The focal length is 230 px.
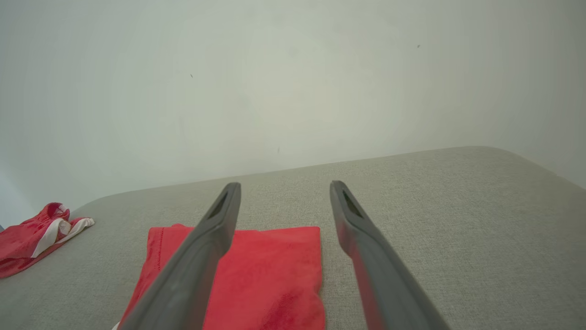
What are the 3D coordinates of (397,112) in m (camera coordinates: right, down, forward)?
(0.267, -0.177, 0.572)

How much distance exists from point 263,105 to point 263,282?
50.0cm

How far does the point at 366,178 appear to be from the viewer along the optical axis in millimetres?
390

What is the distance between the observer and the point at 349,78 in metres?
0.55

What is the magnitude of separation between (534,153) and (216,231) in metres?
0.84

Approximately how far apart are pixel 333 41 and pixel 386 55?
128mm

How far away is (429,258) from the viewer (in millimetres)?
229

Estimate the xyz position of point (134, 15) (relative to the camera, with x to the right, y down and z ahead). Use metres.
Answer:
(-0.407, -0.422, 0.549)

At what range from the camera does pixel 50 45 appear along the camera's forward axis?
0.60m

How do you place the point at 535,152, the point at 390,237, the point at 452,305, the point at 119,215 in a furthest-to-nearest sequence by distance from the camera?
the point at 535,152, the point at 119,215, the point at 390,237, the point at 452,305

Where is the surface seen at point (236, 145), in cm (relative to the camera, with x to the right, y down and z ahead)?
(-17.1, -10.7, 66.3)

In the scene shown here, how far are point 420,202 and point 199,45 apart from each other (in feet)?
2.01

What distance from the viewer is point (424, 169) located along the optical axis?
0.38m

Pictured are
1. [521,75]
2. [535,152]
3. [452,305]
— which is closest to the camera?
[452,305]

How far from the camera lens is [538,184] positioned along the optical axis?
302 mm

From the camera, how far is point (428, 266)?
8.76 inches

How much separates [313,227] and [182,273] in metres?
0.22

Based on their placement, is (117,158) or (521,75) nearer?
(521,75)

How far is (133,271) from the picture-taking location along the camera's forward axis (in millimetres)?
293

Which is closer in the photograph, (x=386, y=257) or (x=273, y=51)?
(x=386, y=257)

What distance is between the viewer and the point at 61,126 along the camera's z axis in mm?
710
